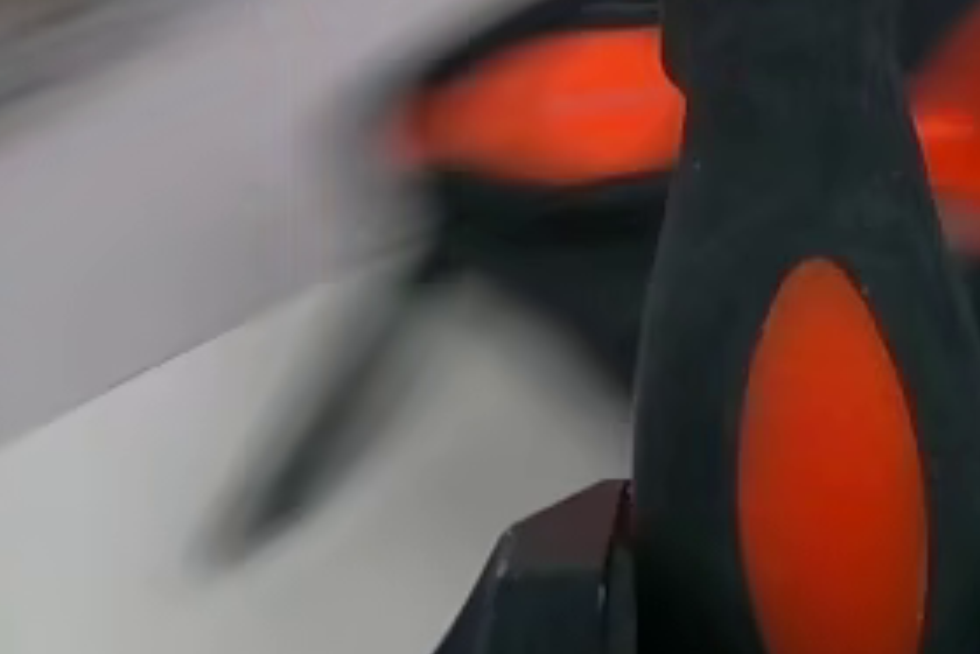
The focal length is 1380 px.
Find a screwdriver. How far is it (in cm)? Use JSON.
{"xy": [820, 487], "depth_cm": 7.8}
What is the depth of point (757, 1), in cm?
9.3
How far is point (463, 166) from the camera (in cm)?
24.9
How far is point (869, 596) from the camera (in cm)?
7.6
